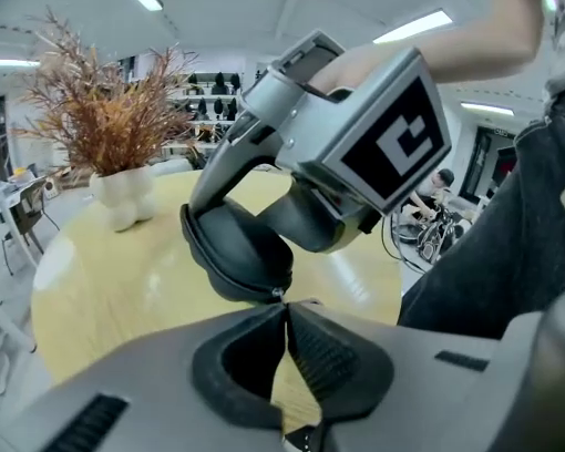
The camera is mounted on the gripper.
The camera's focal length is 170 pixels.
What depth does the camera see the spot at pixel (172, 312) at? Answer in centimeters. 11.4 cm
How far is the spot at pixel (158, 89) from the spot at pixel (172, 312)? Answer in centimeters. 26.5 cm
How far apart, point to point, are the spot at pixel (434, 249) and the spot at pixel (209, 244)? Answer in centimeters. 191.7 cm
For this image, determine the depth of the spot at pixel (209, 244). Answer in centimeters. 12.9 cm
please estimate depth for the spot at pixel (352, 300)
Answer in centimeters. 14.7 cm
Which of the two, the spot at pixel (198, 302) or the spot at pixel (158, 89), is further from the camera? the spot at pixel (158, 89)
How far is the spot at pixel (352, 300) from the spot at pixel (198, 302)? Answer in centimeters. 14.1 cm
